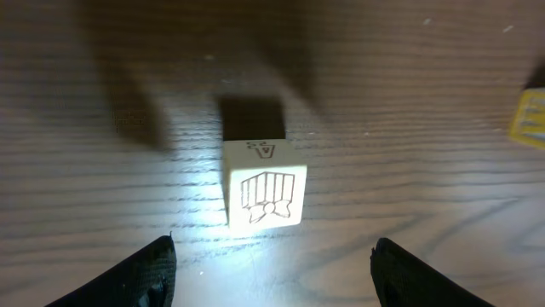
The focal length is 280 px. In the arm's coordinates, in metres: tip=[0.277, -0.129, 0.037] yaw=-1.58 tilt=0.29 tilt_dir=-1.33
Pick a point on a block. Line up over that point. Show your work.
Block: pixel (264, 163)
Where the gripper would land: (258, 219)
Gap right in the picture ≈ 0.003 m
Gap up in the picture ≈ 0.024 m
Picture right, in the arm's axes = (cos(yaw), sin(yaw)) = (cos(-1.58), sin(-1.58)) = (-0.009, -1.000)
Picture up, in the arm's axes = (-sin(yaw), cos(yaw)) = (1.000, -0.009)
Move = gap right · picture right + gap up · picture up = 0.003 · (-0.009, -1.000) + 0.024 · (1.000, -0.009) = (0.024, -0.003) m
New position = tip + move = (0.277, -0.129) + (0.024, -0.003) = (0.301, -0.132) m
Length of the move = √(0.024² + (-0.003)²) = 0.024 m
Lined up before moving (within 0.02 m)? 0.024 ≥ 0.02, so no
